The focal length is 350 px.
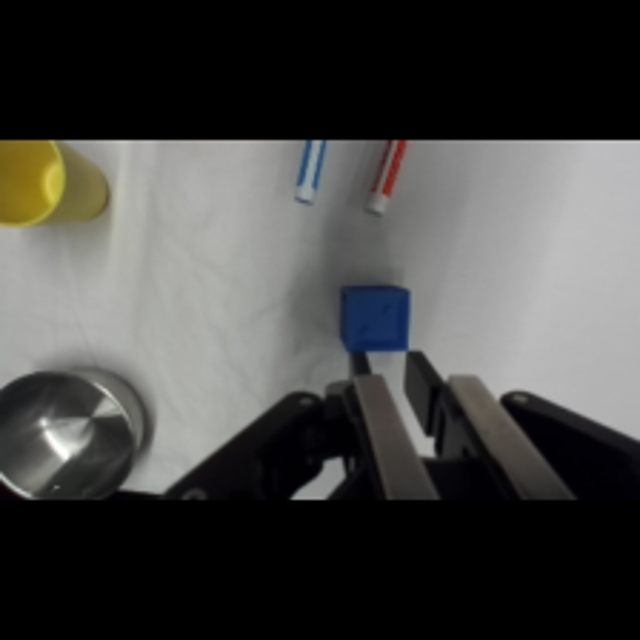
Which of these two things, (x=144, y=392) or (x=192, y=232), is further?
(x=144, y=392)

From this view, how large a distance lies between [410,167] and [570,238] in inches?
7.17

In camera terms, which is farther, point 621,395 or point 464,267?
point 621,395

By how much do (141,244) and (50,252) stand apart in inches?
3.34

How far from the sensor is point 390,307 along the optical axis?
30.4cm

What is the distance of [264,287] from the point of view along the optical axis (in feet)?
1.12

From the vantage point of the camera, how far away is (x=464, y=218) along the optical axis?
13.45 inches

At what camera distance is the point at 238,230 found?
330 mm

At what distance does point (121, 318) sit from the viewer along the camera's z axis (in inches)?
13.37

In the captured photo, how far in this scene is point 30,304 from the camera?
1.089 feet

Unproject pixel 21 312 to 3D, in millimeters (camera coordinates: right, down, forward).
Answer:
(-289, -11, 333)

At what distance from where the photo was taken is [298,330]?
35.2 centimetres

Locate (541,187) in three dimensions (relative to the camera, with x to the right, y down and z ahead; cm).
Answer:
(21.7, -13.6, 34.1)

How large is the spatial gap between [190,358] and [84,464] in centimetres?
15.7

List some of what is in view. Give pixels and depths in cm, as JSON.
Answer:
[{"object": "yellow cup", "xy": [44, 184], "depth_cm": 30.9}, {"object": "cube", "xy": [375, 315], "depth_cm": 30.3}]

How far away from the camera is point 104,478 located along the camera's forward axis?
345mm

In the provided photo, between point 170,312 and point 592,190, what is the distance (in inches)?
17.24
